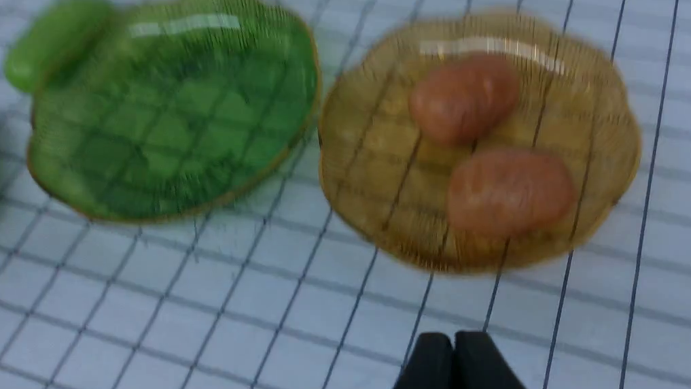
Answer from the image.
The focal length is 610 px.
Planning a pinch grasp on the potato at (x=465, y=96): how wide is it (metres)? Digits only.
0.064
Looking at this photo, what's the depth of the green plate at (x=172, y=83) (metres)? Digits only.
0.596
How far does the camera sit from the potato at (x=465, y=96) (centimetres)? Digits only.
48.2
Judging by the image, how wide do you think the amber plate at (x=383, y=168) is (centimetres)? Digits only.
25.3
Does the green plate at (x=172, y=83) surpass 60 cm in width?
no
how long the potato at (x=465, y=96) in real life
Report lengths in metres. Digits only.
0.092
